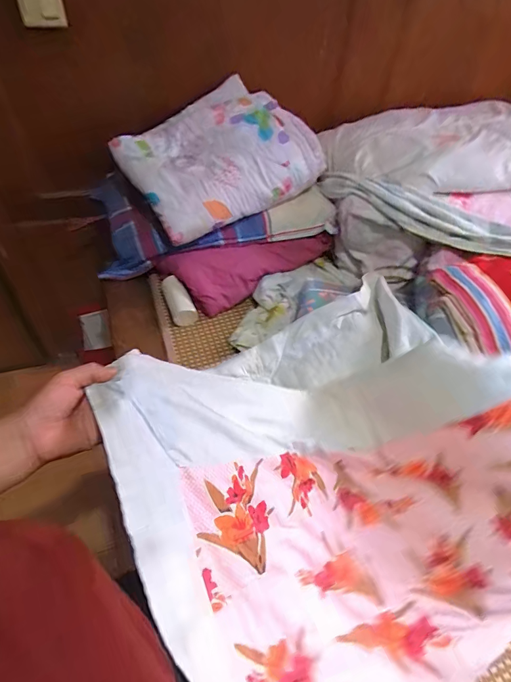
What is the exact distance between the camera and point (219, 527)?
452mm

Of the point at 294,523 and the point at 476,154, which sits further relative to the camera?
the point at 476,154

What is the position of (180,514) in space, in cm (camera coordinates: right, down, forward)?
(-7.9, 18.4, 40.6)

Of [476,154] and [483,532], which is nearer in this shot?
[483,532]

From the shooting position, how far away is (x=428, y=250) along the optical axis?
90.2 cm

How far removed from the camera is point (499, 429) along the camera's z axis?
57.6 centimetres

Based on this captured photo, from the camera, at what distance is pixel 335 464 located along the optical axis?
0.659 metres

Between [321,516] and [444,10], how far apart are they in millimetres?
1364

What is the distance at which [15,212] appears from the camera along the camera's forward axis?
1113mm

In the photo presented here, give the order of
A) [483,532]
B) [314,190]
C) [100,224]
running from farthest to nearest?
[100,224] → [314,190] → [483,532]

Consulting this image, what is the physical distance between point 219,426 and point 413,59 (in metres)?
1.318

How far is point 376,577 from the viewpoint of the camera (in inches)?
23.49

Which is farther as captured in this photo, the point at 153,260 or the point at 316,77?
the point at 316,77

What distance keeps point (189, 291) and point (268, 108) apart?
0.506 meters

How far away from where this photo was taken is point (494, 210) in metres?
0.925

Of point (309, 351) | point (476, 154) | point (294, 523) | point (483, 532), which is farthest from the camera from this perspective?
point (476, 154)

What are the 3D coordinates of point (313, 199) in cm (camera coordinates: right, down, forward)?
(16.0, -39.0, 105.6)

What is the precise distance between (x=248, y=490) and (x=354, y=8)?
1230 mm

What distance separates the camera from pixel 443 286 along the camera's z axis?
753mm

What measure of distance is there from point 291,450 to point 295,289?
1.486ft

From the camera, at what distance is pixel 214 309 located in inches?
36.83

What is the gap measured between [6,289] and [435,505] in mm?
1288

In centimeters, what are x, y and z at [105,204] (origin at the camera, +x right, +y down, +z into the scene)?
(-43.9, -40.1, 112.0)
